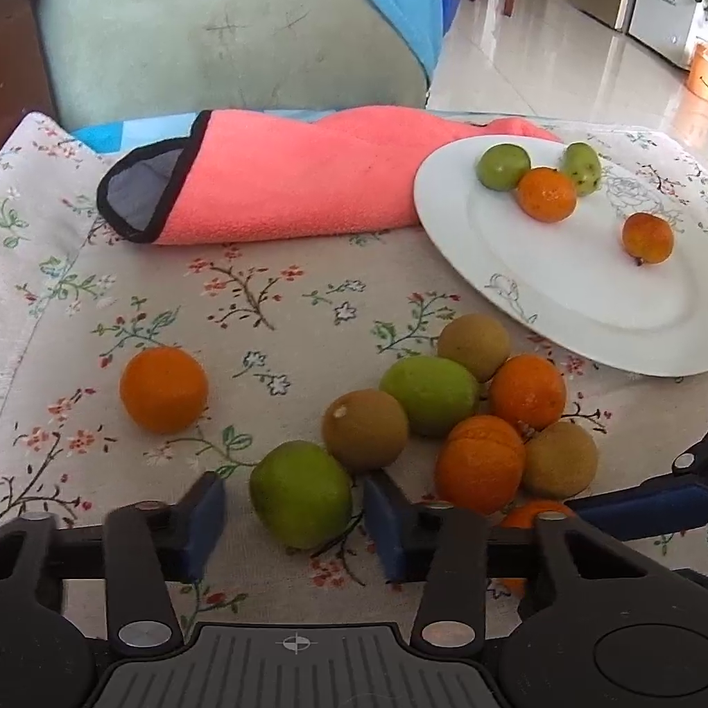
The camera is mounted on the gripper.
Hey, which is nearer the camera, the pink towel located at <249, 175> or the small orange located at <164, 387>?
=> The small orange, it seems.
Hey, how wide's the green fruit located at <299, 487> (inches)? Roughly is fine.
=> Around 1 in across.
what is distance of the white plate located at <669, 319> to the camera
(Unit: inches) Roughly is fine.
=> That's 9 in.
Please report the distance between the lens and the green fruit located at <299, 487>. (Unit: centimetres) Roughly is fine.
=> Roughly 15 cm from the viewpoint.
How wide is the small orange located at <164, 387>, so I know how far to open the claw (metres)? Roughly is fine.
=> It's about 0.03 m across.
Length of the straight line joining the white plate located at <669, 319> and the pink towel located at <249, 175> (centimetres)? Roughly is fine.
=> Roughly 23 cm in a straight line.
